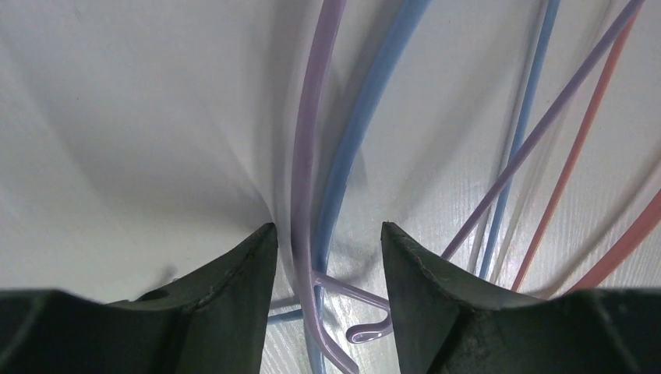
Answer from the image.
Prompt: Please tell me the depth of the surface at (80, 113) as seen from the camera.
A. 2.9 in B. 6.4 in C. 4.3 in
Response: C.

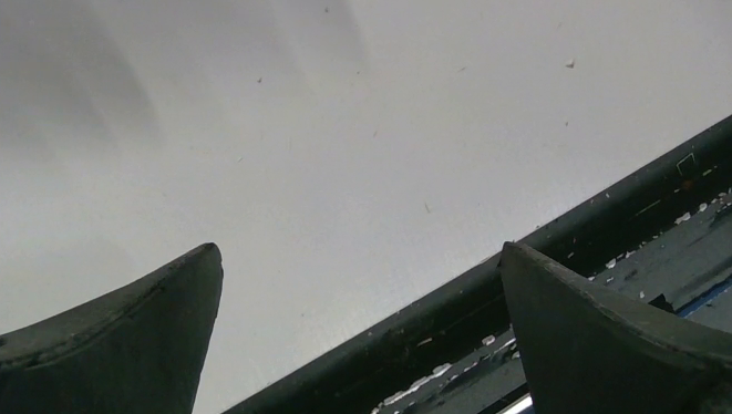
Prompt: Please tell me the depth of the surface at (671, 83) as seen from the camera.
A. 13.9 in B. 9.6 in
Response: B.

